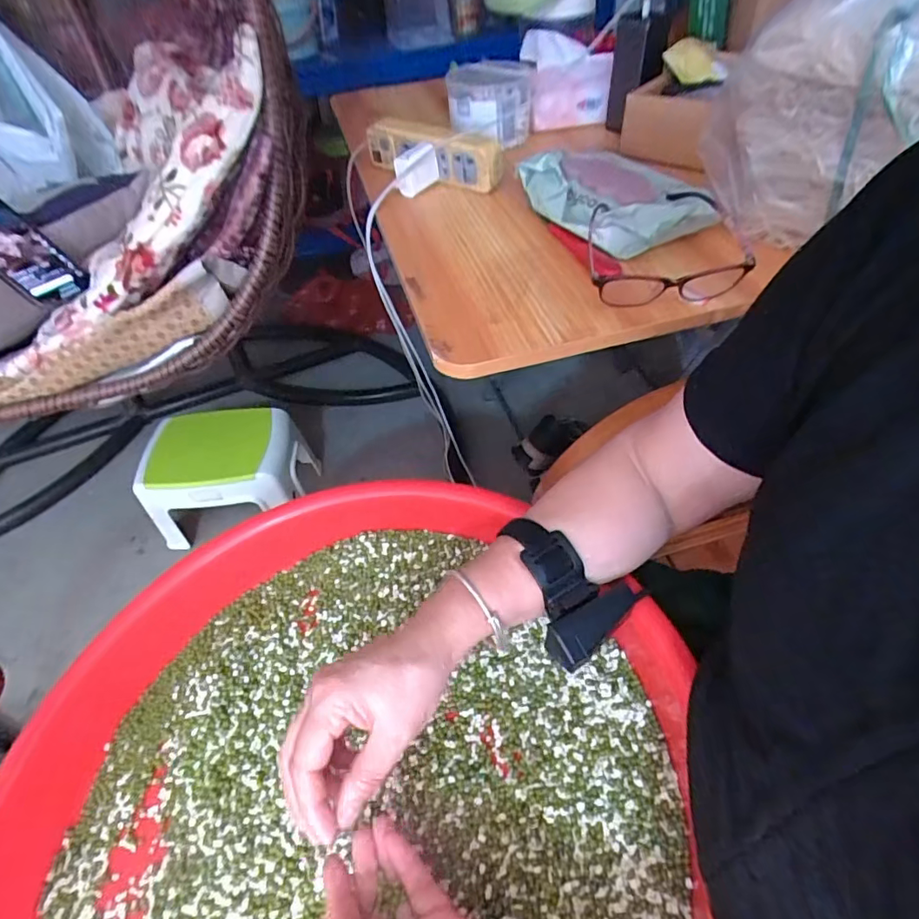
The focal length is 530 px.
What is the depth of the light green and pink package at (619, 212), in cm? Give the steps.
Edges: (519, 163), (695, 234)
True size ≈ 20.2 cm
Apparent size = √((695 - 519)² + (234 - 163)²) = 190 px
Depth = focal length × true size / apparent size = 530 × 20.2 / 190 = 56.3 cm
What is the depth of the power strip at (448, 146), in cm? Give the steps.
Edges: (366, 134), (503, 169)
True size ≈ 18.1 cm
Apparent size = √((503 - 366)² + (169 - 134)²) = 141 px
Depth = focal length × true size / apparent size = 530 × 18.1 / 141 = 68.0 cm
